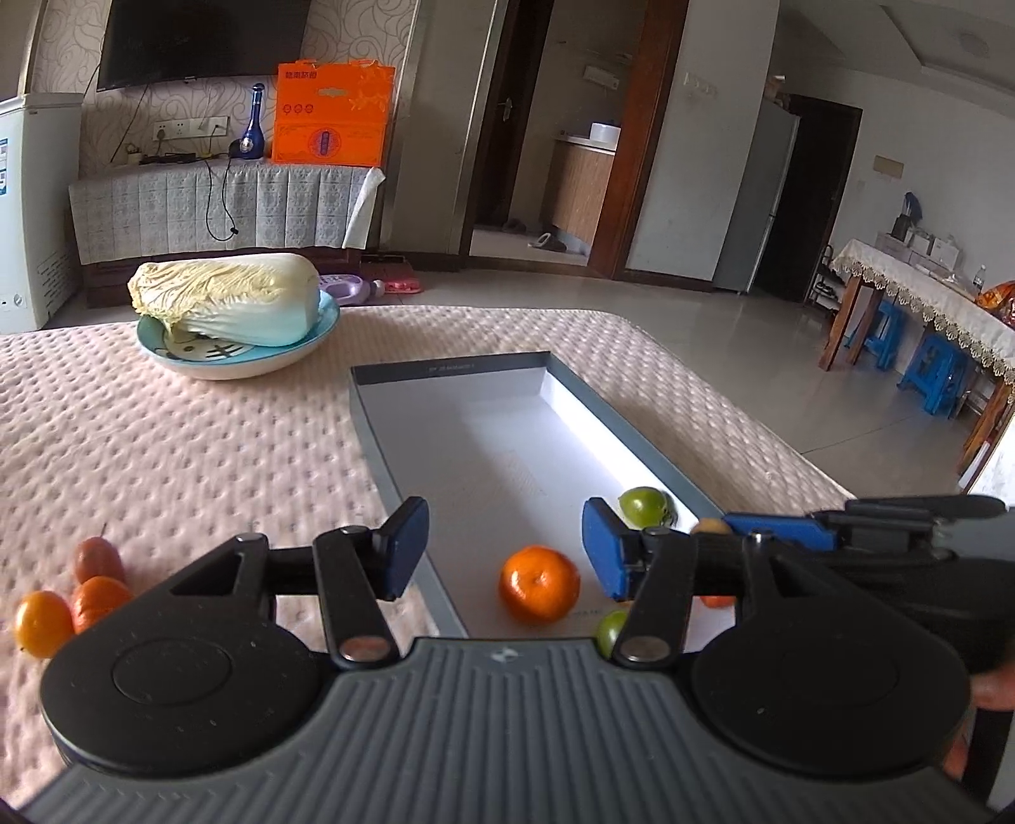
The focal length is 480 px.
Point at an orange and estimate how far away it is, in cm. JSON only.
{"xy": [540, 582], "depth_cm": 20.7}
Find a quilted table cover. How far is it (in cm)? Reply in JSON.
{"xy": [181, 464], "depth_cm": 26.0}
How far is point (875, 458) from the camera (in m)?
1.542
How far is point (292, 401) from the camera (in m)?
0.347
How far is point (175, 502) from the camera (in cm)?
23.3
